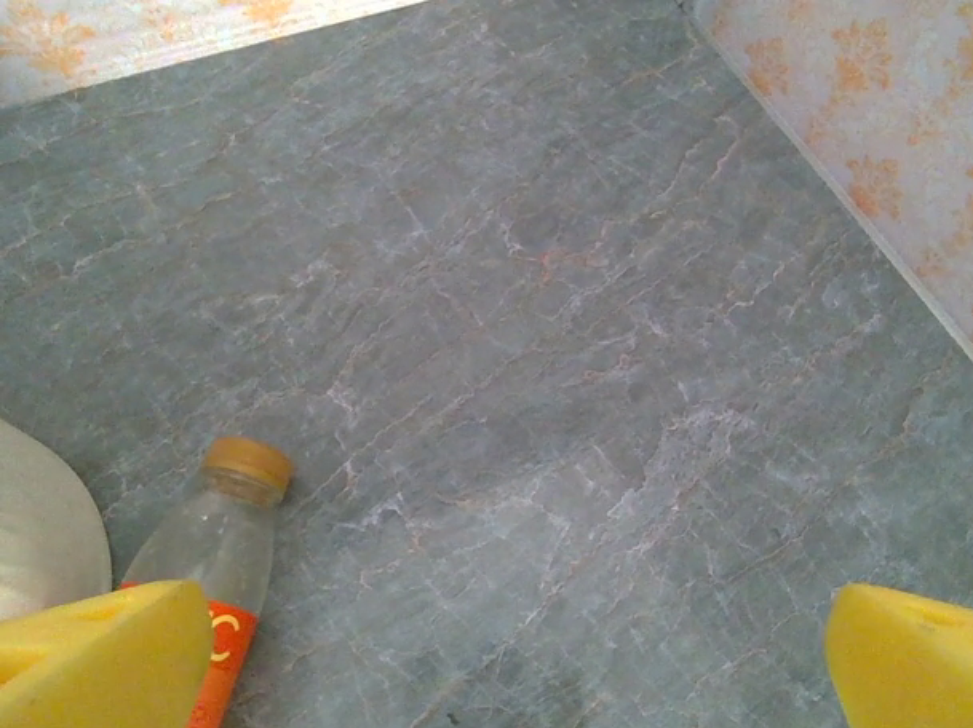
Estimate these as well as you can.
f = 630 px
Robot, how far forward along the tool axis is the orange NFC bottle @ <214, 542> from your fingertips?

About 143 mm, forward only.

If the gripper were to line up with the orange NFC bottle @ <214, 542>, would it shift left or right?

It's left for the orange NFC bottle @ <214, 542>.

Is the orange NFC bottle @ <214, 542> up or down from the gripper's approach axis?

You'd move down.

